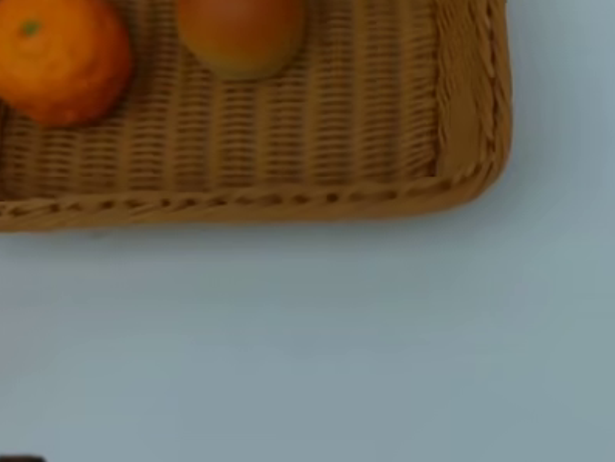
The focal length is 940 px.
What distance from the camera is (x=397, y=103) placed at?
19.02 inches

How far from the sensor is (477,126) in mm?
417

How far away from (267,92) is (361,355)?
0.485 ft

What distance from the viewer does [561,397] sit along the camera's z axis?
1.409ft

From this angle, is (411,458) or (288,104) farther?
(288,104)

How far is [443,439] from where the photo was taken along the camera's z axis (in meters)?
0.432

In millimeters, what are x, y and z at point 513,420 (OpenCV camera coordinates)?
(95, 88, 430)

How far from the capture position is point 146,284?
0.484 metres

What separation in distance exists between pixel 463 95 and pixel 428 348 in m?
0.122

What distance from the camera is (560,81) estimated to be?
486 mm

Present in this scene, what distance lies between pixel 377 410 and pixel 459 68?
0.555 feet

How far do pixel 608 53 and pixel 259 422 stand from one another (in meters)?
0.260

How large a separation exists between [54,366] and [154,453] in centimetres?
6.8

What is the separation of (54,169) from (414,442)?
0.232m

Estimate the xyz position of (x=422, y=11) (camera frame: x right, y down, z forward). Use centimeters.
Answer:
(6.1, -11.6, 50.0)

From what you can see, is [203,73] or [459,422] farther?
[203,73]

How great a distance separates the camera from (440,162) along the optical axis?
45.6 cm

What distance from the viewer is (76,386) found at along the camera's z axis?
47.0 centimetres

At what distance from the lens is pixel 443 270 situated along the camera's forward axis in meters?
0.461

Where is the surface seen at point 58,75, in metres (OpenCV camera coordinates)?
(-0.119, -0.074, 0.468)

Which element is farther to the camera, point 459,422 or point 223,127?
point 223,127
